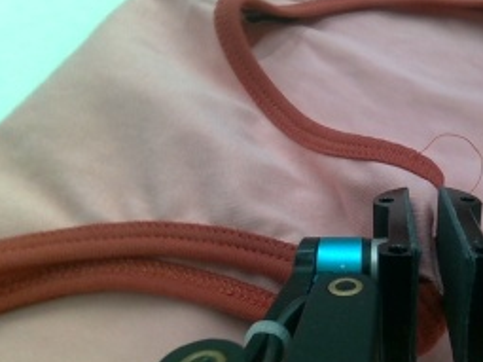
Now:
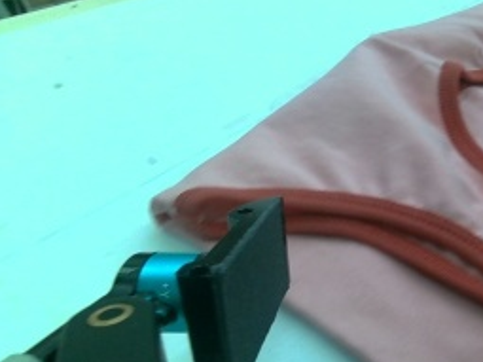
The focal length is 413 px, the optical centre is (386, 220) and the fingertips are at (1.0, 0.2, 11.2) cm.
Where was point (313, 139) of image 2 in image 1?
[36, 139]
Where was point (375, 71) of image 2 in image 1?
[138, 27]
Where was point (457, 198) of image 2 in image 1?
[253, 197]
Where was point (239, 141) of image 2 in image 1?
out of view
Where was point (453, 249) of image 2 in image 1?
[261, 270]
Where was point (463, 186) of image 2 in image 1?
[271, 172]
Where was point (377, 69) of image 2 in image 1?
[142, 23]
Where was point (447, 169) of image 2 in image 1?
[243, 155]
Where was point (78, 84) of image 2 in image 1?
out of view
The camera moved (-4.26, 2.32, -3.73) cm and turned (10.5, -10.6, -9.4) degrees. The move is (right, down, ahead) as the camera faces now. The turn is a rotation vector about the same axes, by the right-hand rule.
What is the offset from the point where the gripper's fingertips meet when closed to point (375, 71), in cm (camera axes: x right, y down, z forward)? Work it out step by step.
Same point in image 1: (138, 27)
Lens distortion: small
Corrected for the turn = (138, 27) rotated by (-10.5, 10.6, 9.4) degrees = (268, 97)
Shift in x = 268 − 375 = -107 px
Pixels from centre = 268 − 386 = -118 px
Depth = (focal length × move right − pixels from centre × move ahead) ÷ shift = (413 × (-4.26) − (-118) × (-3.73)) ÷ (-107) = (-1759.38 − 440.14) ÷ (-107) = -2199.52 ÷ (-107) = 20.6 cm
Right of the camera = (x − centre x) × depth ÷ focal length = (375 − 386) × 20.6 ÷ 413 = -0.5 cm
Down from the camera = (y − centre y) × depth ÷ focal length = (71 − 220) × 20.6 ÷ 413 = -7.4 cm
Offset = (right, down, depth) − fingertips = (-0.5, -7.4, 20.6) − (1.0, 0.2, 11.2) = (-1.5, -7.6, 9.4) cm
Is that point where the fingertips would close? no
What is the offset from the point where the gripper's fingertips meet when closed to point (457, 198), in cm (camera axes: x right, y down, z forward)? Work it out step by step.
Same point in image 1: (253, 197)
Lens distortion: small
Corrected for the turn = (253, 197) rotated by (-10.5, 10.6, 9.4) degrees = (332, 258)
Shift in x = 332 − 457 = -125 px
Pixels from centre = 332 − 386 = -54 px
Depth = (focal length × move right − pixels from centre × move ahead) ÷ shift = (413 × (-4.26) − (-54) × (-3.73)) ÷ (-125) = (-1759.38 − 201.42) ÷ (-125) = -1960.8 ÷ (-125) = 15.7 cm
Right of the camera = (x − centre x) × depth ÷ focal length = (457 − 386) × 15.7 ÷ 413 = 2.7 cm
Down from the camera = (y − centre y) × depth ÷ focal length = (198 − 220) × 15.7 ÷ 413 = -0.8 cm
Offset = (right, down, depth) − fingertips = (2.7, -0.8, 15.7) − (1.0, 0.2, 11.2) = (1.7, -1.0, 4.5) cm
Is that point where the fingertips would close? no
